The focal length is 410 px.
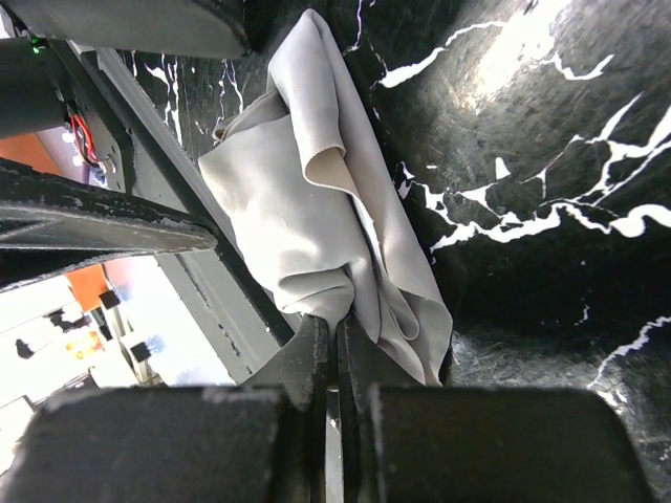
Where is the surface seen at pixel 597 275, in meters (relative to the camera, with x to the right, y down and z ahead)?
(0.053, 0.004, 0.083)

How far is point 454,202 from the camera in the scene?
0.102 m

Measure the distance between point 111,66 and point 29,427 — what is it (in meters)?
0.275

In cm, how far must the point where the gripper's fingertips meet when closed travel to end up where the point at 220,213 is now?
10.8

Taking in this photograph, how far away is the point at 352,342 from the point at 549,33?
0.075 meters

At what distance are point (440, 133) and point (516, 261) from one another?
0.035 meters

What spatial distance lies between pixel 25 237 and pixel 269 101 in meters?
0.073

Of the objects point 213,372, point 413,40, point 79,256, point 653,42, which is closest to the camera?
point 653,42

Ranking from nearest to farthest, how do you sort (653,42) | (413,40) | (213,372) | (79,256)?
1. (653,42)
2. (413,40)
3. (79,256)
4. (213,372)

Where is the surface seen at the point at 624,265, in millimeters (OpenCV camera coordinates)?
(55, 2, 79)

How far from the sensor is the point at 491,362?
11.6 cm

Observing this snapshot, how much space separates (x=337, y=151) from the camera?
110 mm

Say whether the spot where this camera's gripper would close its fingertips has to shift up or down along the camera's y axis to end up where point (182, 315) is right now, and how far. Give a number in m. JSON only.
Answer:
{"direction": "down", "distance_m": 0.035}

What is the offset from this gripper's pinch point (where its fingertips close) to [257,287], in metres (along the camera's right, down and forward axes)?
(-0.045, -0.001, 0.086)

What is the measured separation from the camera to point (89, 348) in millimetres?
2099

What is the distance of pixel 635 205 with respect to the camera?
0.073 metres

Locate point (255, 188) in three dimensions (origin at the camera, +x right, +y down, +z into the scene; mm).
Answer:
(-25, -20, 122)

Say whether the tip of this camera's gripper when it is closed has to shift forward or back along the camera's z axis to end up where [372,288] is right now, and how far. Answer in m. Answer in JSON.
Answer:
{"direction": "back", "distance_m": 0.024}

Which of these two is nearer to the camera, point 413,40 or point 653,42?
point 653,42

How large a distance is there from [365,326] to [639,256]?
0.074 m

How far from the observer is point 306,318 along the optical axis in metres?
0.121

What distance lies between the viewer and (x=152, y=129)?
0.245 m

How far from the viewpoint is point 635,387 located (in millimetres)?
87

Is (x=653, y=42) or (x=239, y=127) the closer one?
(x=653, y=42)

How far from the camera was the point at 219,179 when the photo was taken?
124 millimetres

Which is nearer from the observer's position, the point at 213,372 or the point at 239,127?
the point at 239,127
